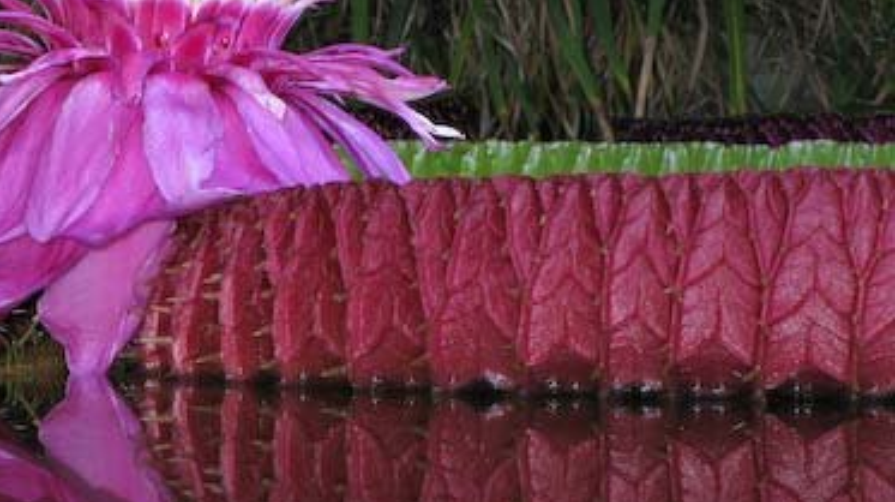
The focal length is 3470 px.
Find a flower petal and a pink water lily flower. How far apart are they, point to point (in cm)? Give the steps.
Flower petal: at (75, 157), depth: about 146.1 cm
Pink water lily flower: at (99, 138), depth: about 147.2 cm
Offset in the image plane: about 1.3 cm
Depth offset = 147.2 - 146.1 = 1.1 cm
Total distance = sqrt(offset in the image plane^2 + depth offset^2) = sqrt(1.3^2 + 1.1^2) = 1.7 cm
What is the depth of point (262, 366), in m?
1.45
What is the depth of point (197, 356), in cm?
145.2
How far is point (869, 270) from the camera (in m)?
1.38
